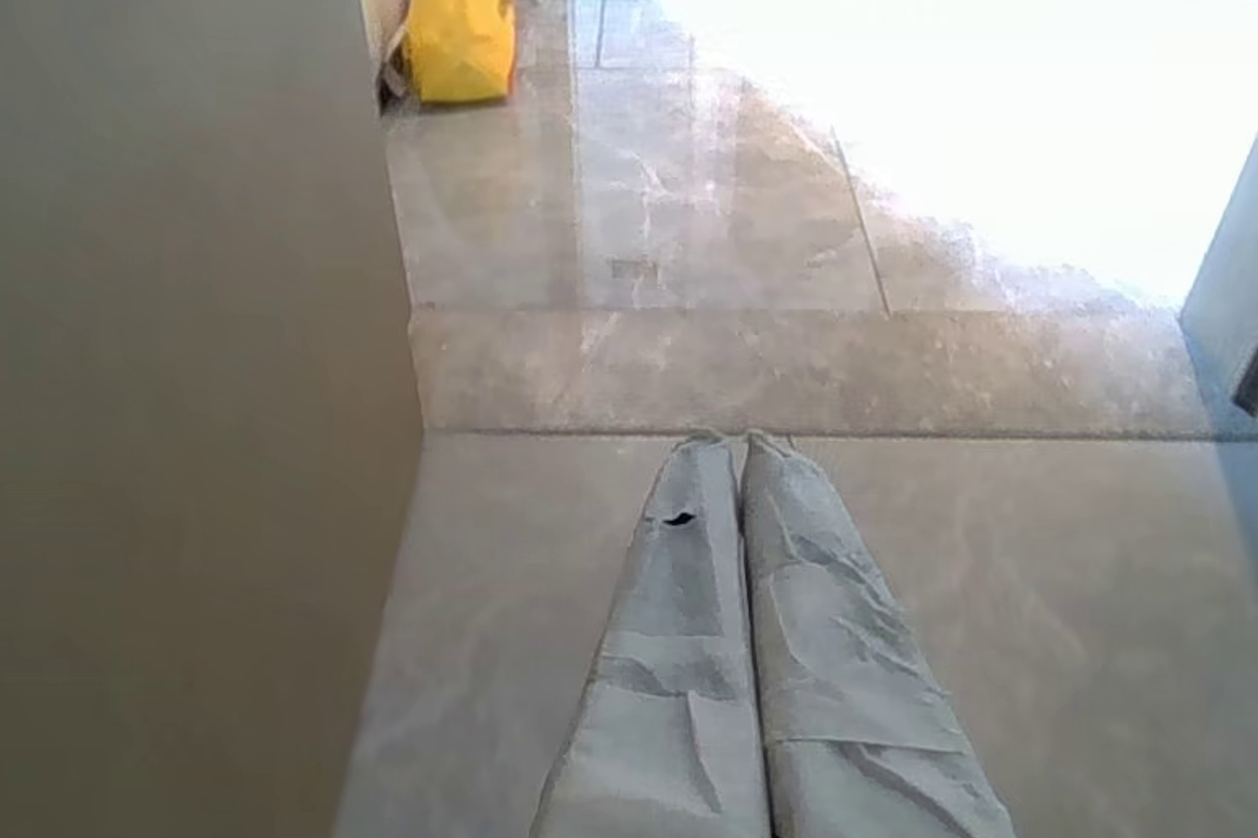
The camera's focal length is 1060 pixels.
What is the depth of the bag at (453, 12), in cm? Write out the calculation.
Actual size ~ 18.4 cm
Edge pixels: (407, 12), (515, 12)
Apparent size = 515 - 407 = 108 px
Depth = focal length * actual size / apparent size = 1060 * 18.4 / 108 = 180.6 cm
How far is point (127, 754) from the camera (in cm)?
48.9
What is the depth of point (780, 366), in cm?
128.3
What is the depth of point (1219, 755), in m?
0.883
